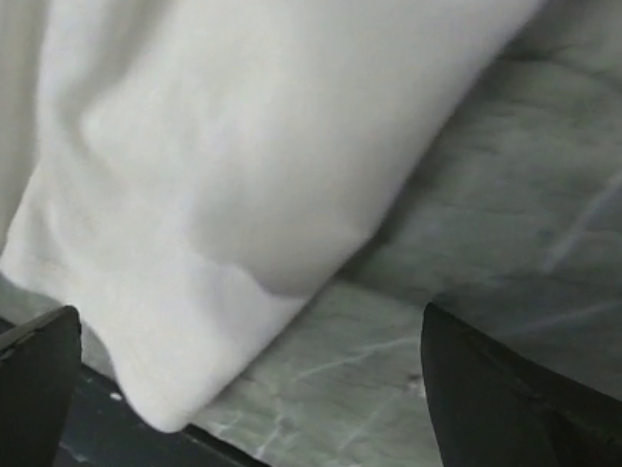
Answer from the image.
Q1. Does the direction the gripper faces take it within 27 mm of the cloth located at column 163, row 96?
A1. no

Q2. How far forward must the end effector still travel before its fingertips come level with the cloth located at column 163, row 96? Use mm.
A2. 43 mm

